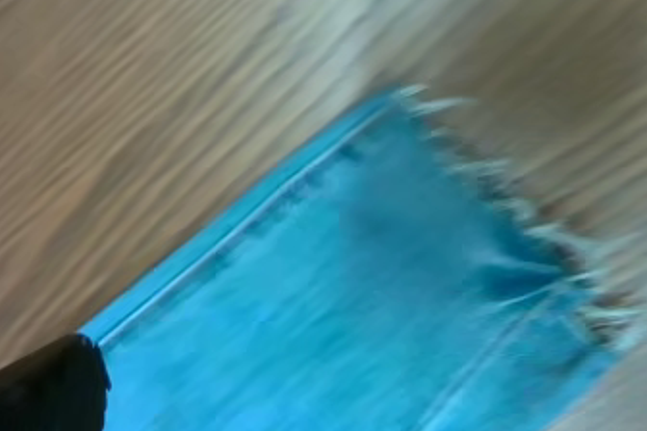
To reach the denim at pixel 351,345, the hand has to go left.
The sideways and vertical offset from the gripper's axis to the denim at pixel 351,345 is 2.2 cm to the left and 14.1 cm down.
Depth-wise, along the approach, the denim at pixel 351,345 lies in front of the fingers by 15.9 cm.
